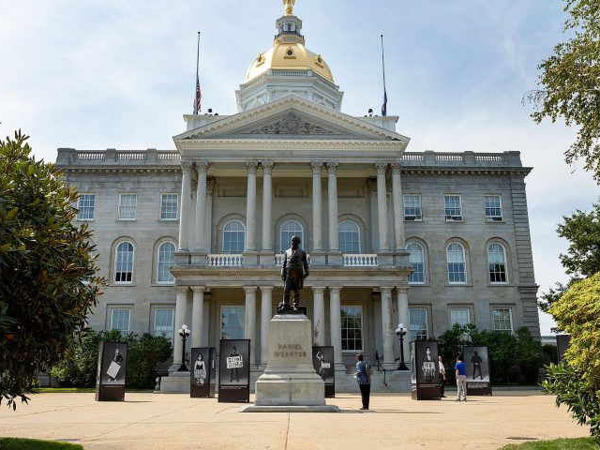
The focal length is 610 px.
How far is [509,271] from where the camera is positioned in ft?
147

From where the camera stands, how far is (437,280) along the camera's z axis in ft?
144

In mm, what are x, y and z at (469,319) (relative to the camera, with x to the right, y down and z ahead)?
(12003, 6681, 43332)

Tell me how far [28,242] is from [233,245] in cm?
3355

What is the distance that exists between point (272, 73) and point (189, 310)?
74.0ft

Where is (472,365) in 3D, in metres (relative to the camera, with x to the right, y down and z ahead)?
(7.68, 6.22, 27.12)

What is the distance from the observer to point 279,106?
1547 inches

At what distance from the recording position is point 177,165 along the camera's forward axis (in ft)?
147

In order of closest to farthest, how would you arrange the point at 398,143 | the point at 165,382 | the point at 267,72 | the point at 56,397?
1. the point at 56,397
2. the point at 165,382
3. the point at 398,143
4. the point at 267,72

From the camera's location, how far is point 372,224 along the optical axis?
140 feet

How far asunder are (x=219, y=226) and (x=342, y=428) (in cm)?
3126

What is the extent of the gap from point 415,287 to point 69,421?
32.1 meters

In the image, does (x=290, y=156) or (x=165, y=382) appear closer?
(x=165, y=382)

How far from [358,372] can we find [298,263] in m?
4.09

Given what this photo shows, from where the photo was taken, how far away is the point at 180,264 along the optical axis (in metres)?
36.4

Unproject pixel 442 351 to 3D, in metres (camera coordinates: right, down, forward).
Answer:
(9.34, 8.29, 40.15)

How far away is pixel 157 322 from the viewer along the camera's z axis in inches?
1678

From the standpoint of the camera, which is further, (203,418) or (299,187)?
(299,187)

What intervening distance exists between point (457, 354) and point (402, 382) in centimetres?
778

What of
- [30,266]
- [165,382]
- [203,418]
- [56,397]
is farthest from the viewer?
[165,382]

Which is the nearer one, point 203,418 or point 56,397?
point 203,418

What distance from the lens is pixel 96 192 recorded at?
44.9 metres

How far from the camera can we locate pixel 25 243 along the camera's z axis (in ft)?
29.1
